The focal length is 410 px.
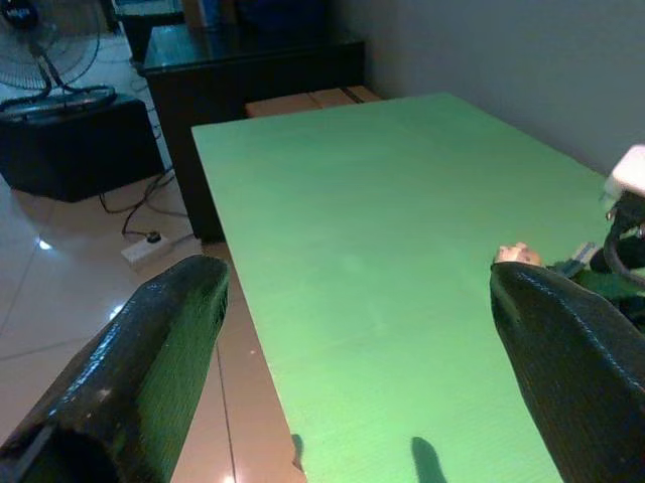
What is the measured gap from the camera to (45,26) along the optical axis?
3.955 ft

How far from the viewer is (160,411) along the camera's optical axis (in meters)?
0.07

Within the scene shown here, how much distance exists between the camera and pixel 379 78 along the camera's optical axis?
977 mm

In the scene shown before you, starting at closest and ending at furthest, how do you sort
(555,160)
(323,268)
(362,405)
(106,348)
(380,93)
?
(106,348) < (362,405) < (323,268) < (555,160) < (380,93)

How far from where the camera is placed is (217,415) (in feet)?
2.64

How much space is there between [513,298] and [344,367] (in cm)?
22.3

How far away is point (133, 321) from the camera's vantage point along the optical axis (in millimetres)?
67

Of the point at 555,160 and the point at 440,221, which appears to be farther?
the point at 555,160

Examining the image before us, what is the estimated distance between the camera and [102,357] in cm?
6.0

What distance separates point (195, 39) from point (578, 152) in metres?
0.91

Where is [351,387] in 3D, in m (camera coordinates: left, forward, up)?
(-0.017, 0.283, -0.099)

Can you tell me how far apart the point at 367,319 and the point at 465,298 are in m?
0.09

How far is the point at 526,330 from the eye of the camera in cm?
8.3

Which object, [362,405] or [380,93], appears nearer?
[362,405]

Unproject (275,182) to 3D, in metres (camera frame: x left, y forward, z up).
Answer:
(0.062, 0.489, 0.075)

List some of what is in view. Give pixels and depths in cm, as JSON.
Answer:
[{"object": "fan", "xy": [45, 45], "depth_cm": 123.0}]

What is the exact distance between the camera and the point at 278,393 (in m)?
0.28

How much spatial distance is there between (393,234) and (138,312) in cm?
36.2
